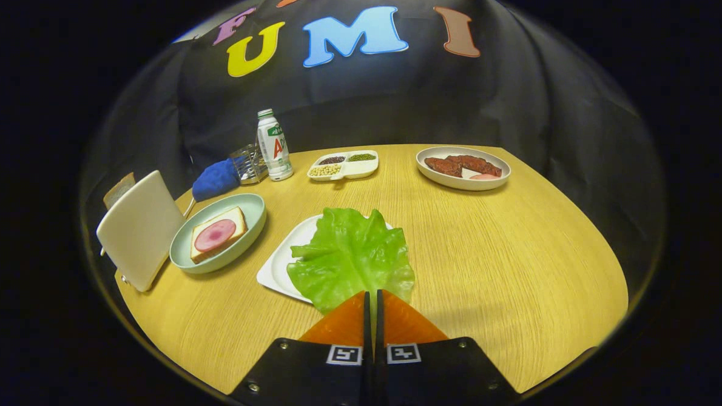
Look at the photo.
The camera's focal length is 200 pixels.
Could you estimate how far the spot at (466, 231) is from the camera? I need it in cm. Format: JSON
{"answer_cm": 23.2}
What's the depth to the spot at (286, 280)? I need it in cm. Format: JSON
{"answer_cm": 19.3}
What distance is the spot at (508, 294) from the camera at? I need it in cm. Format: JSON
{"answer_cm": 13.6}
From the camera's point of view, which is nearer: the spot at (251, 167) or the spot at (368, 194)? Format: JSON
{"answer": "spot at (368, 194)"}
Estimate the distance that separates the spot at (506, 229) and the spot at (368, 194). I need it in cm. Format: JSON
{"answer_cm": 23.7}
Please estimate how far the spot at (466, 231) lies from the spot at (508, 294). I need it in cm. Format: JSON
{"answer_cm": 11.4}
